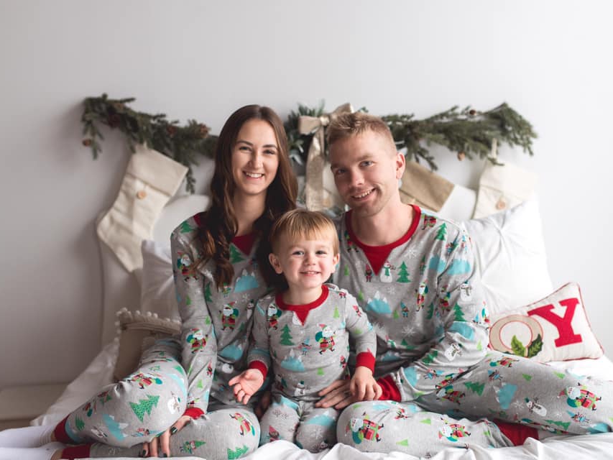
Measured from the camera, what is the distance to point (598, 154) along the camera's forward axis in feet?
8.03

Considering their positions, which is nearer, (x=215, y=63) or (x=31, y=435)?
(x=31, y=435)

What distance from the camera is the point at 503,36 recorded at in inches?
92.7

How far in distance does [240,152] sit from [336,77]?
2.77ft

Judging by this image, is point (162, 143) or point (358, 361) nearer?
point (358, 361)

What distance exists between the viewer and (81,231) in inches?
89.6

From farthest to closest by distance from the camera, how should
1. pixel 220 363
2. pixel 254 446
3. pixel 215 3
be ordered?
pixel 215 3, pixel 220 363, pixel 254 446

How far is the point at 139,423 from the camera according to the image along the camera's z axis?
131cm

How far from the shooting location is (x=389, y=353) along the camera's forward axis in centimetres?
166

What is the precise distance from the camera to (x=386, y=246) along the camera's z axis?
165 centimetres

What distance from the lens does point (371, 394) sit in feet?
4.87

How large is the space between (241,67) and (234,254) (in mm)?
898

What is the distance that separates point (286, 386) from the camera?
156 centimetres

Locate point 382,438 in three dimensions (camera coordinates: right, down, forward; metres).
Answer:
(0.17, 0.47, 1.35)

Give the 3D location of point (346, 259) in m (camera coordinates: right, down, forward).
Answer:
(0.12, 0.09, 1.70)

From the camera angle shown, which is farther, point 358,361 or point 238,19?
point 238,19

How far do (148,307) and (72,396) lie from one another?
15.1 inches

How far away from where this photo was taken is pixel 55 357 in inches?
92.3

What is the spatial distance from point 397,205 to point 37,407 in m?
1.44

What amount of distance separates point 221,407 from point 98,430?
1.13ft

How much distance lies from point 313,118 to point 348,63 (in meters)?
0.29

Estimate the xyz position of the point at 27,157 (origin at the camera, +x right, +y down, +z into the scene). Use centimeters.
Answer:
(-103, -27, 222)

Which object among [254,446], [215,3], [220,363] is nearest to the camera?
[254,446]
